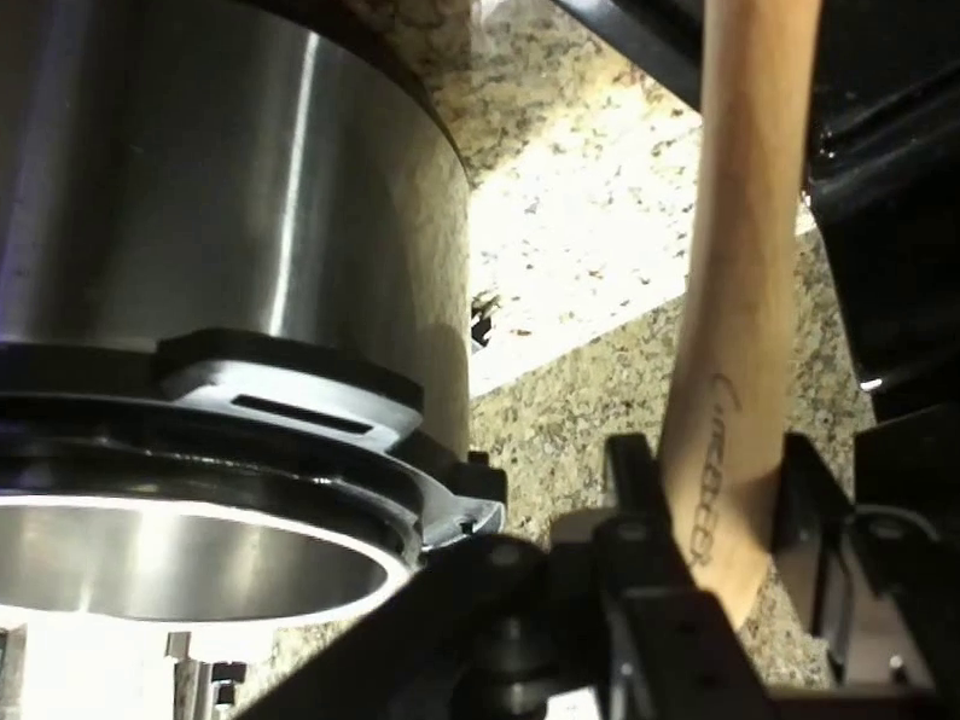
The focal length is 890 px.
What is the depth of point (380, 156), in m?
0.319
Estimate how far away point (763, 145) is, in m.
0.156
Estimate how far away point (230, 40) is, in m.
0.293
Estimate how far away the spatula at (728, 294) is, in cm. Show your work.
Actual size ≈ 1.9 cm
Edge pixels: (687, 291), (794, 301)
Size in pixels = √((794 − 687)² + (301 − 291)²) = 107 px
Depth = focal length × actual size / size in pixels = 890 × 1.9 / 107 = 15.8 cm
